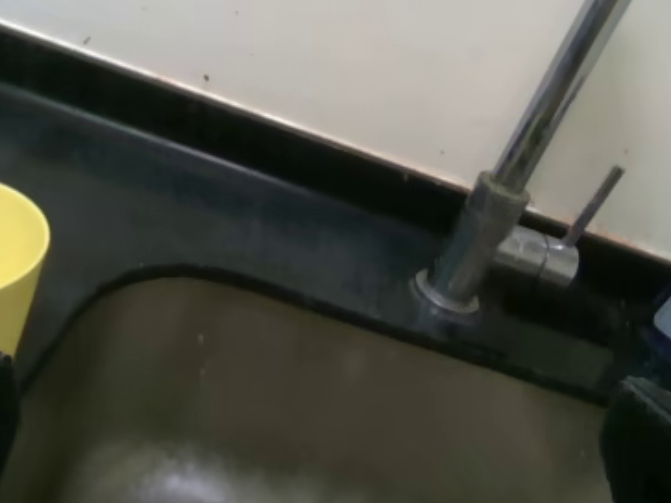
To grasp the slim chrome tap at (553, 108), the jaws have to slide right.
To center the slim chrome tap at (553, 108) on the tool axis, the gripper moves 14.4 cm to the right and 5.7 cm down.
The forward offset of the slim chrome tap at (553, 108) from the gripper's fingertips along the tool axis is 28.2 cm.
